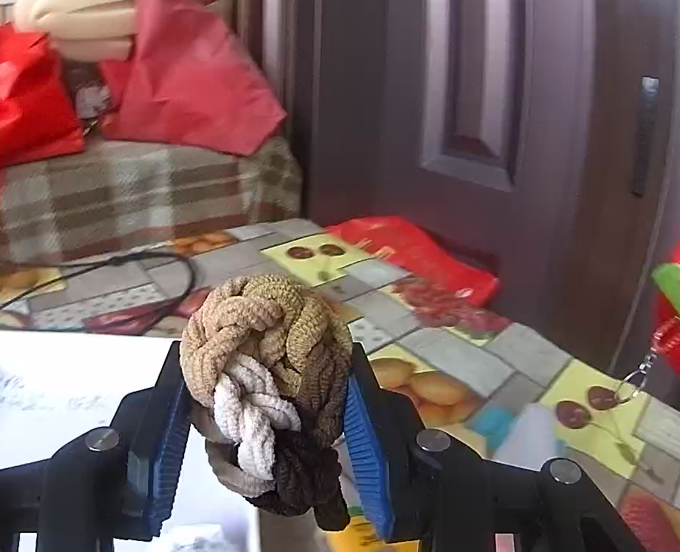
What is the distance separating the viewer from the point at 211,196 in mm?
706

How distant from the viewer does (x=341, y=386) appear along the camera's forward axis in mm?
107

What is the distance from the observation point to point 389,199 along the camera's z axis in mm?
938

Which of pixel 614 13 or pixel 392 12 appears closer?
pixel 614 13

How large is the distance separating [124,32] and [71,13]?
105mm

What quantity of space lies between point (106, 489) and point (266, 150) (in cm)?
71.2

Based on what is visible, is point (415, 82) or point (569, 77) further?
point (415, 82)

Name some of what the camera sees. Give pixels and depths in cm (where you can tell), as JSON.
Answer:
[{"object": "white box", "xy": [11, 429], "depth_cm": 26.3}, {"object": "fruit-print cloth", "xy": [491, 349], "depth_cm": 44.2}, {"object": "dark door", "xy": [527, 25], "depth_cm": 60.5}, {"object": "black cable", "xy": [34, 282]}]

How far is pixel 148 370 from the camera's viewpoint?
34.1 centimetres

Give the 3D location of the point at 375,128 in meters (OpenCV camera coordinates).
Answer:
(0.078, -0.300, 0.896)

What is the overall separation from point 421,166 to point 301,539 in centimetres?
74.0

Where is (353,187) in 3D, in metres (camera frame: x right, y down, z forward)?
(0.031, -0.180, 0.914)

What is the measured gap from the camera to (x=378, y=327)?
1.547 feet

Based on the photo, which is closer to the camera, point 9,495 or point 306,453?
point 9,495

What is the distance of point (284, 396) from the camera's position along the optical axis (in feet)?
0.321

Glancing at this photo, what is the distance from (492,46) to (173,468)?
789 millimetres

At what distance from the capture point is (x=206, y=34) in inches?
25.26

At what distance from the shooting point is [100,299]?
0.466 meters
